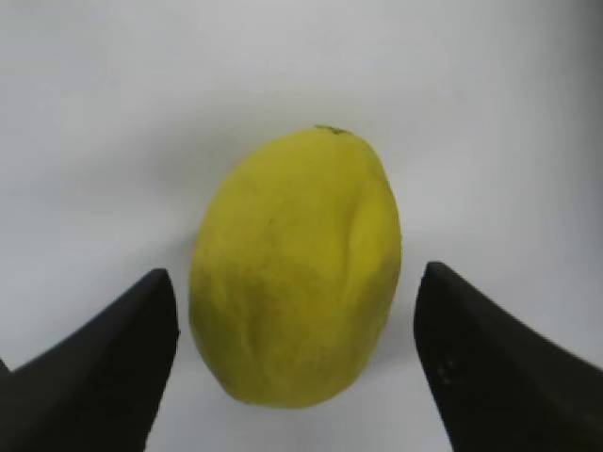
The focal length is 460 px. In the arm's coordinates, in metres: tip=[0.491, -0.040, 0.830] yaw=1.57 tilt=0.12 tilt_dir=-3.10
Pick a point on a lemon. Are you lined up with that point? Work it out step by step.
Lemon: pixel (297, 268)
Spot straight below the gripper: (299, 305)
Offset right in the picture: about -0.001 m
Offset up in the picture: about 0.016 m
Picture right, in the arm's axes = (cos(yaw), sin(yaw)) = (cos(1.57), sin(1.57)) = (0.001, 1.000)
Picture up, in the arm's axes = (-sin(yaw), cos(yaw)) = (-1.000, 0.001)
Move = offset right * picture right + offset up * picture up = -0.001 * (0.001, 1.000) + 0.016 * (-1.000, 0.001) = (-0.016, -0.001) m
Goal = tip + move = (0.491, -0.040) + (-0.016, -0.001) = (0.475, -0.041) m
Distance to move = sqrt((-0.016)^2 + (-0.001)^2) = 0.016 m
Lined up (within 0.02 m)? 0.016 < 0.02, so yes
